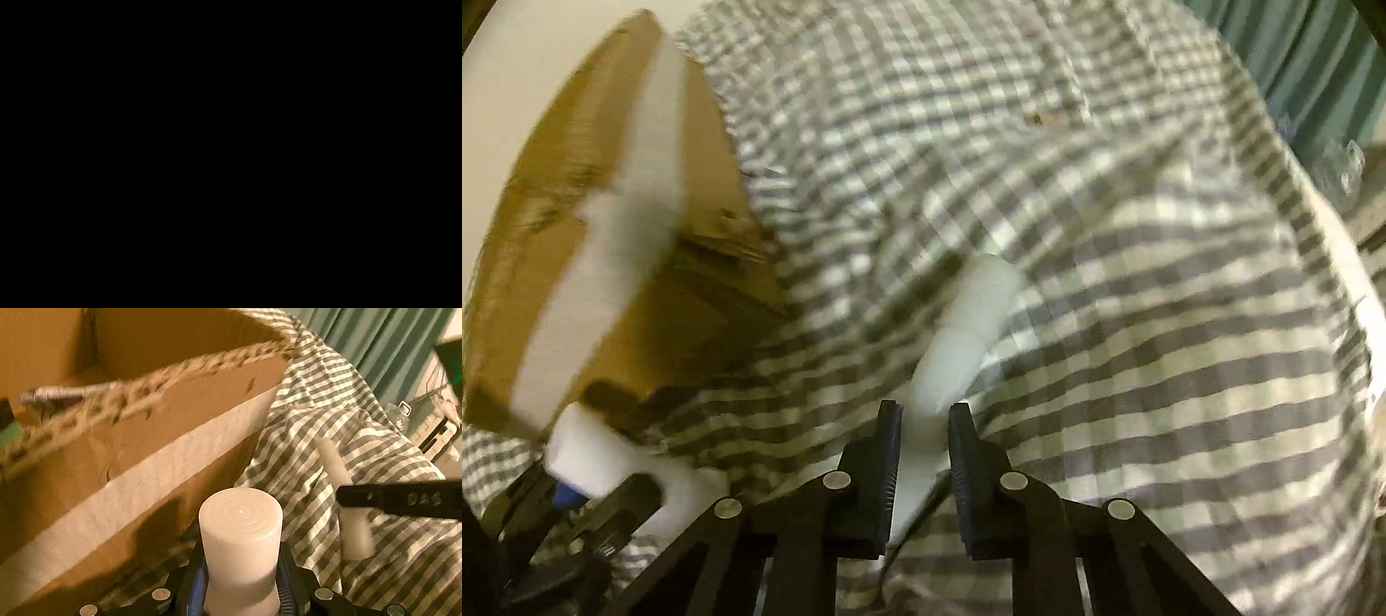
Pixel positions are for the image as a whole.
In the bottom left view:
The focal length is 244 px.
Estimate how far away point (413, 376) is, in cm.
148.2
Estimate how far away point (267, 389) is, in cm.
12.4
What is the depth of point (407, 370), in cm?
149.4
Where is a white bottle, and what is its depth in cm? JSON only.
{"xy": [240, 556], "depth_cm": 8.8}
